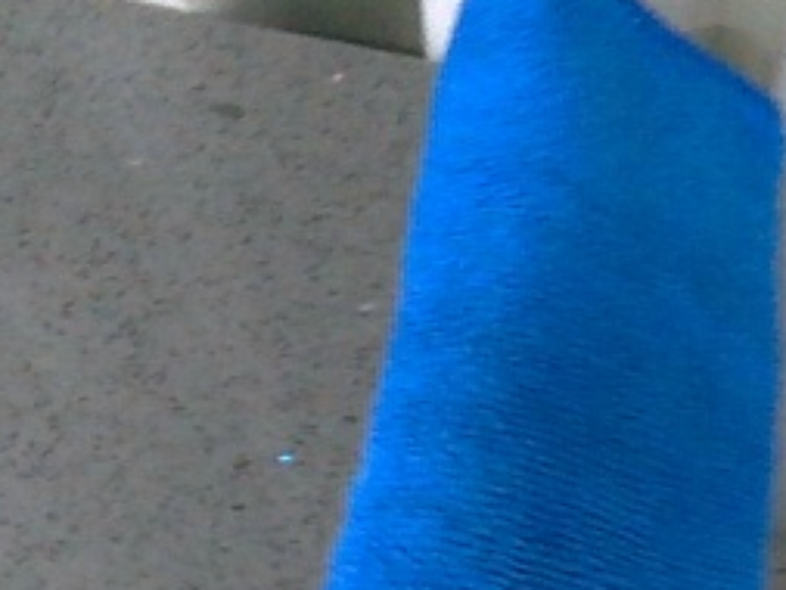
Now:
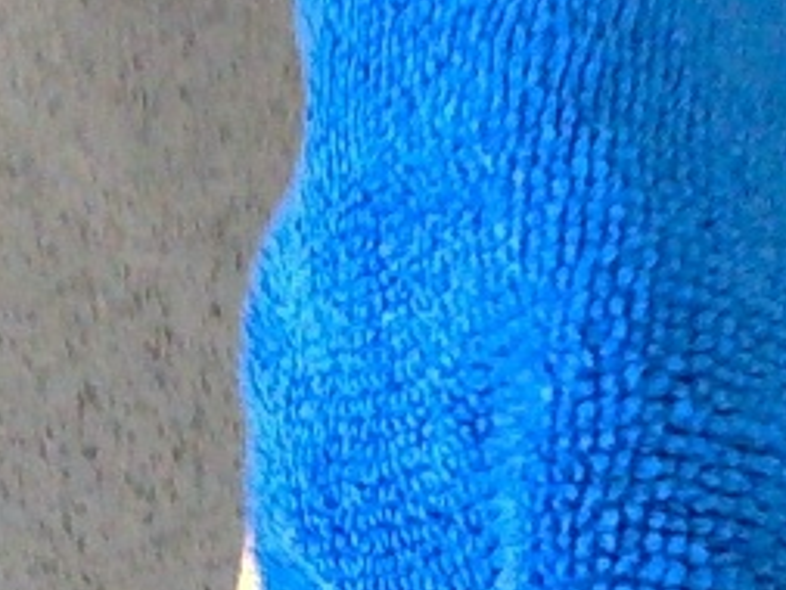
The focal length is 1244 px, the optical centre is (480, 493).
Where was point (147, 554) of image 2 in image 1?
out of view
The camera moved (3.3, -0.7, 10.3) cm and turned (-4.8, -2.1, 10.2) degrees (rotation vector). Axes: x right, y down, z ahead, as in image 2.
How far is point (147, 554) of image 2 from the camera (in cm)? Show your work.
Match in image 1: out of view, so can't triangulate
Depth ~ 31.0 cm
